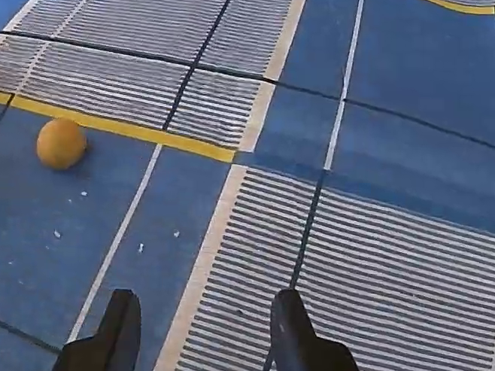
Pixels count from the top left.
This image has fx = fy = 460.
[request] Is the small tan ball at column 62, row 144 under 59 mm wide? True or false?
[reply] true
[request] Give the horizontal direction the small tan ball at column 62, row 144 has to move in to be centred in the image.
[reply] right
